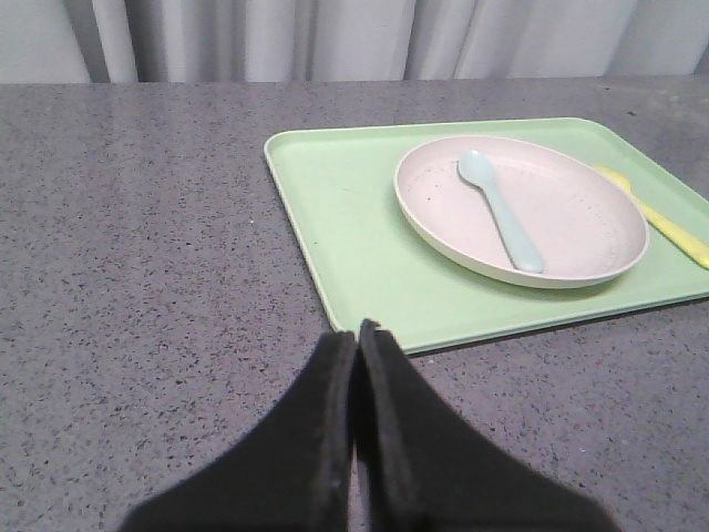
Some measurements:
**Question:** what depth is pixel <657, 358> at
1. 1.704 metres
2. 0.777 metres
3. 0.355 metres
4. 3.734 metres
**Answer:** 3.

**Question:** Find the real distance, not the image one, between pixel <661, 159> and pixel <54, 375>.
1. 0.589 metres
2. 1.264 metres
**Answer:** 1.

**Question:** Say the depth of pixel <661, 159>.
1. 0.583 metres
2. 0.288 metres
3. 2.389 metres
4. 1.180 metres
**Answer:** 1.

**Question:** What depth would a depth sensor at the camera report for pixel <605, 139>?
1. 2.648 metres
2. 0.279 metres
3. 1.251 metres
4. 0.591 metres
**Answer:** 4.

**Question:** Which lies at a shorter distance from the camera: pixel <54, 375> or pixel <366, 277>?
1. pixel <54, 375>
2. pixel <366, 277>
**Answer:** 1.

**Question:** Estimate depth: pixel <151, 92>.
1. 0.875 metres
2. 0.360 metres
3. 0.561 metres
**Answer:** 3.

**Question:** depth of pixel <506, 353>
1. 0.082 metres
2. 0.168 metres
3. 0.040 metres
4. 0.342 metres
**Answer:** 4.

